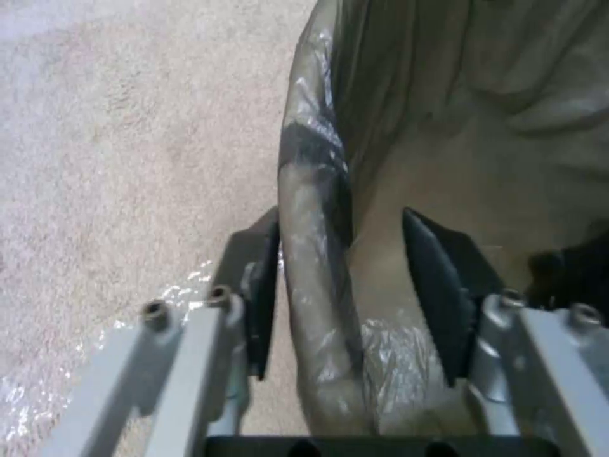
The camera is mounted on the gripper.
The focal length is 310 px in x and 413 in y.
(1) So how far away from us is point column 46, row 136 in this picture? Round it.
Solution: Approx. 37 cm.
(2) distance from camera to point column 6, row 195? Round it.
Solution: Approx. 34 cm.
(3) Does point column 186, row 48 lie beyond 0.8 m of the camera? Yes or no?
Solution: No.
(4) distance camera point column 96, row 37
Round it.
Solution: Approx. 43 cm.
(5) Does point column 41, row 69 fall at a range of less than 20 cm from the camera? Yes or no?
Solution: No.
